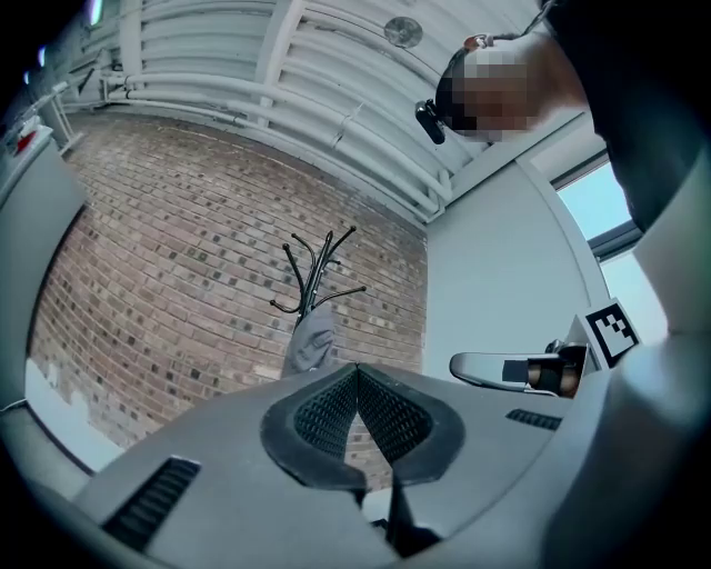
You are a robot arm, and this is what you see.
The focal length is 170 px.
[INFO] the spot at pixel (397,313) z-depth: 114.3cm
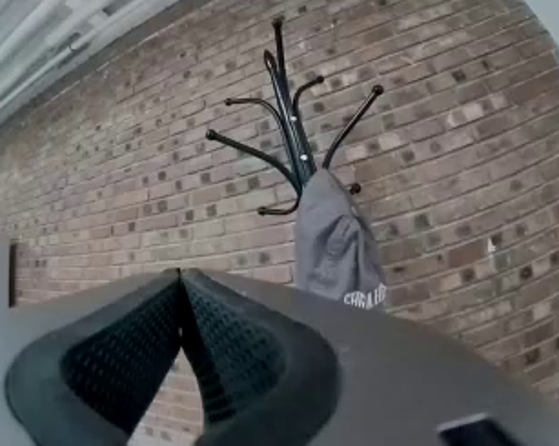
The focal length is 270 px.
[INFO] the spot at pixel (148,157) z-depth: 100.0cm
